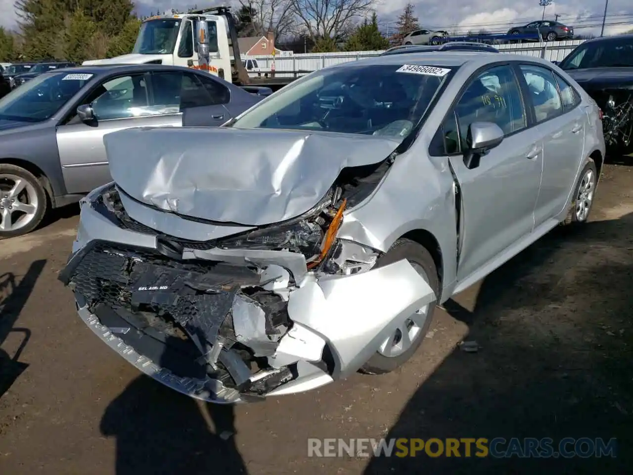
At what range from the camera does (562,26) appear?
35750 mm

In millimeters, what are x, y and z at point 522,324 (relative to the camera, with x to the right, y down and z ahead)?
(1367, 579, 3557)

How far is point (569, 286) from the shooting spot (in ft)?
13.4

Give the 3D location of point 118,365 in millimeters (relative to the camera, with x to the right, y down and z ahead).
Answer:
(-1187, 771, 3221)

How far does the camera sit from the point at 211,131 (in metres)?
3.06

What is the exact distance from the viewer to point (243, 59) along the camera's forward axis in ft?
85.7

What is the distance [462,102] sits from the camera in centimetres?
339

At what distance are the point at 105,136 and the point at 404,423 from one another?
7.78 ft

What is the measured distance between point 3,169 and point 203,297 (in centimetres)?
400

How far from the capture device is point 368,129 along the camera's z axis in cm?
336

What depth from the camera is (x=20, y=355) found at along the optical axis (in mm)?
3371

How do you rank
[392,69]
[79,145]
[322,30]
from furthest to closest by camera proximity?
1. [322,30]
2. [79,145]
3. [392,69]

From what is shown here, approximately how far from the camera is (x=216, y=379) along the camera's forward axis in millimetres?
2447

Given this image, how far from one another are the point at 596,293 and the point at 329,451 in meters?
2.55

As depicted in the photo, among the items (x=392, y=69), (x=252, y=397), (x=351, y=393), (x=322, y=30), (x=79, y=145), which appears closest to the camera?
(x=252, y=397)

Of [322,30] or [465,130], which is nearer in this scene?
[465,130]

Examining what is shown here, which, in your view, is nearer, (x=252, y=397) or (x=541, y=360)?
(x=252, y=397)

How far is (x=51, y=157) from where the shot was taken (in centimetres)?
550

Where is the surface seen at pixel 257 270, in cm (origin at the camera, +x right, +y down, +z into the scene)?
(-27, 15, 242)

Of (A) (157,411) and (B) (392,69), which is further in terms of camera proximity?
(B) (392,69)

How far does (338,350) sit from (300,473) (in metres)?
0.58

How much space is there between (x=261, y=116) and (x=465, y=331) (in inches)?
83.3

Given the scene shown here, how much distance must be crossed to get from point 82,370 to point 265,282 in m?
1.55
